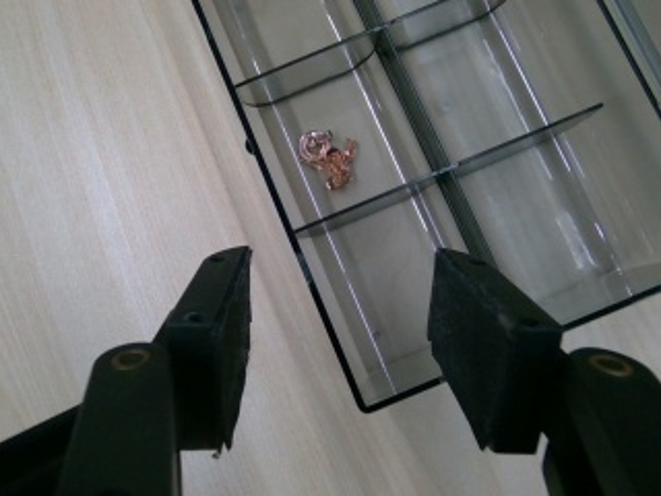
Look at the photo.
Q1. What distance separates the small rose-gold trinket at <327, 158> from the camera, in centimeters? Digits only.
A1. 18.7

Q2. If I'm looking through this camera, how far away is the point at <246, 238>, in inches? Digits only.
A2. 7.3

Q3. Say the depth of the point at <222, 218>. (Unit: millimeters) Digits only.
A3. 186

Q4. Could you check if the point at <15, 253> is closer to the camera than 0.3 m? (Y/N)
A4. Y.

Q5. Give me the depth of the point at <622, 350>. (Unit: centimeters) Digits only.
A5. 18.4

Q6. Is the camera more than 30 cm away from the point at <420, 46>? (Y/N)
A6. N.

